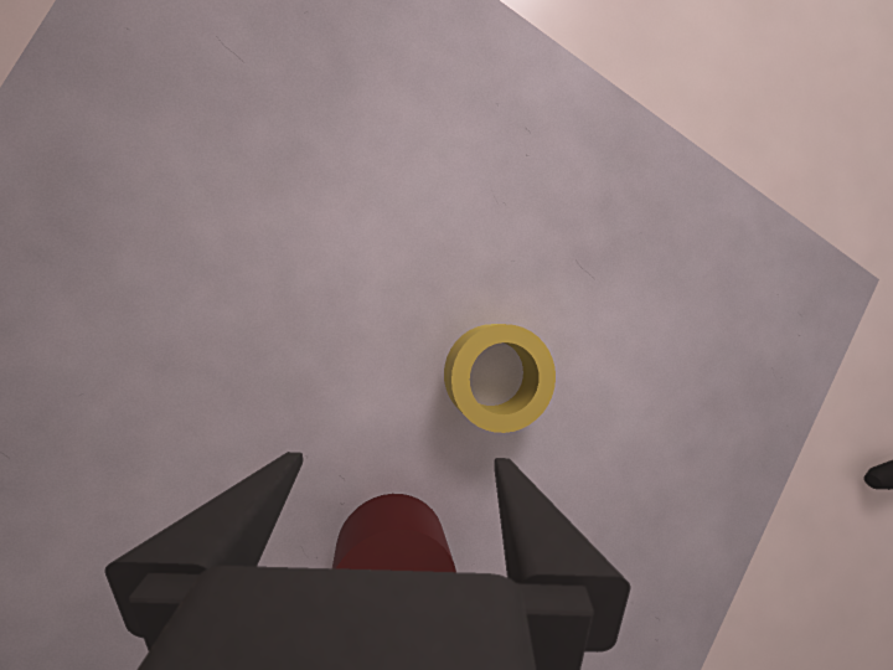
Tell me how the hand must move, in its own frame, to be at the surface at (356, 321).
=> 2.6 cm left, 2.6 cm up, 6.4 cm forward
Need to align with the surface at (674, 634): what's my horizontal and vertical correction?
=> 14.0 cm right, 14.6 cm down
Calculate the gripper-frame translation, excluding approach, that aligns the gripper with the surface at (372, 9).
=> 1.9 cm left, 15.8 cm up
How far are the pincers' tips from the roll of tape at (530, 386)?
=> 8.0 cm
